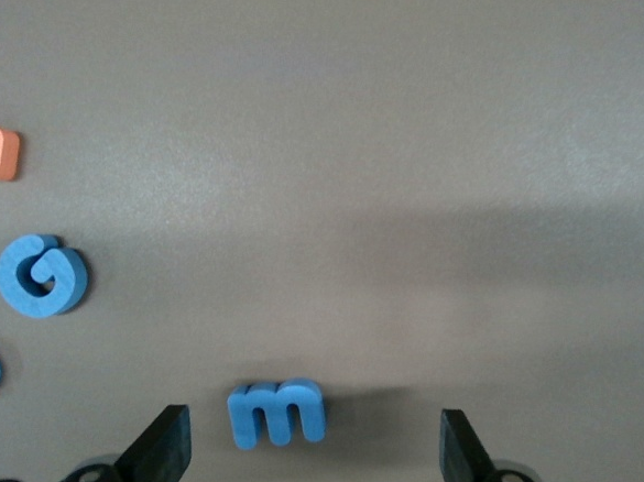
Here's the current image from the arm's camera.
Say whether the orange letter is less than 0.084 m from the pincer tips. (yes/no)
no
